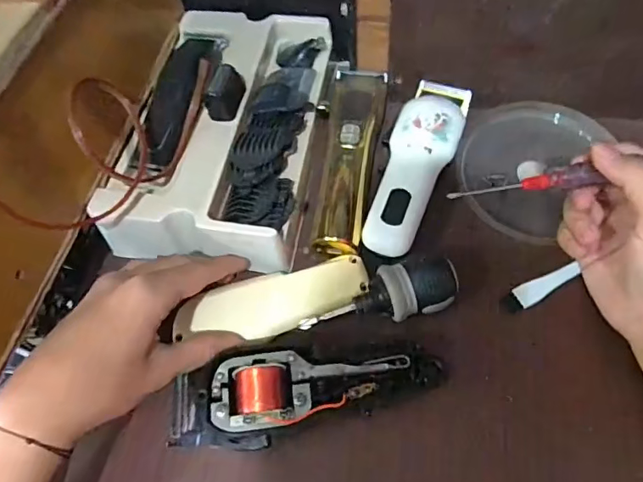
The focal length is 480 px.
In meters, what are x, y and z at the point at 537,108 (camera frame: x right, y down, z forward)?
(0.184, -0.114, 0.401)

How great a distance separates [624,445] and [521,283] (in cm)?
11.6

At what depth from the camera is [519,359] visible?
31.9 centimetres

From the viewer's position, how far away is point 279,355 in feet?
0.987

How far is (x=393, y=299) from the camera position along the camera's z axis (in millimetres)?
312

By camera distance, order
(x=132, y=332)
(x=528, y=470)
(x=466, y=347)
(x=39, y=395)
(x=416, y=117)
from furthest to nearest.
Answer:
(x=416, y=117)
(x=466, y=347)
(x=528, y=470)
(x=132, y=332)
(x=39, y=395)

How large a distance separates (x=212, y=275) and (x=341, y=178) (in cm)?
12.3

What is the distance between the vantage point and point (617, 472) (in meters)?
0.283

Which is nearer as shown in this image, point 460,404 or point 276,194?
point 460,404

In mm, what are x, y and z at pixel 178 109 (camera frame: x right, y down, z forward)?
(-111, -103, 376)

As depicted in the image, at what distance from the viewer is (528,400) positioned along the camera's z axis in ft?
1.002

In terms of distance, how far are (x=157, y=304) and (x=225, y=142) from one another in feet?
0.464

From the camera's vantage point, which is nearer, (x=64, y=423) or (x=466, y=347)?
(x=64, y=423)

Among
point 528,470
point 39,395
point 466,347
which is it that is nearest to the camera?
point 39,395

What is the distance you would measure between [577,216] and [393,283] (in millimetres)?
124

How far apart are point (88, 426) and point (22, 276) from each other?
10.4 centimetres

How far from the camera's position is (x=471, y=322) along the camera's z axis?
1.082 feet

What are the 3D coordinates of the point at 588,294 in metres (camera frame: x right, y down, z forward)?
(0.186, 0.037, 0.327)

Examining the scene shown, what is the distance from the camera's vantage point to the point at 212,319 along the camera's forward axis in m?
0.328

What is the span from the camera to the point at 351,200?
35.5cm

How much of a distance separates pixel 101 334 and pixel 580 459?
28.6 cm

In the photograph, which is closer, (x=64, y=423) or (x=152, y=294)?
(x=64, y=423)

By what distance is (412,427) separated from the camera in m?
0.298
